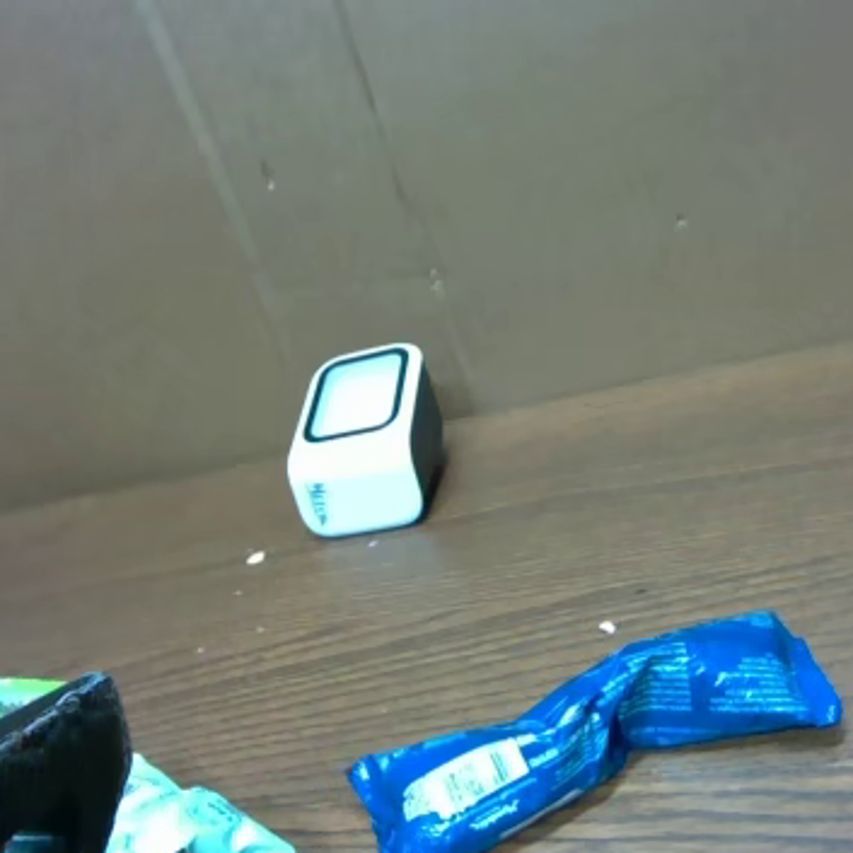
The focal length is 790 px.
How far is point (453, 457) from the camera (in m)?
0.60
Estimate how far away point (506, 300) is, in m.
0.62
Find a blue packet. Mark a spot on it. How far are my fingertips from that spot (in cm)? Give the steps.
Where the fingertips would meet: pixel (498, 719), depth ≈ 9.5 cm
Blue packet: pixel (718, 680), depth ≈ 29.8 cm
Ahead = object depth − fingertip depth = 29.8 − 9.5 = 20.3 cm
Right of the fingertips ≈ 8.3 cm
Down from the fingertips ≈ 6.0 cm
Distance = √(ahead² + right² + down²) = √(20.3² + 8.3² + 6.0²) = 22.7 cm
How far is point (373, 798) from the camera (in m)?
0.30
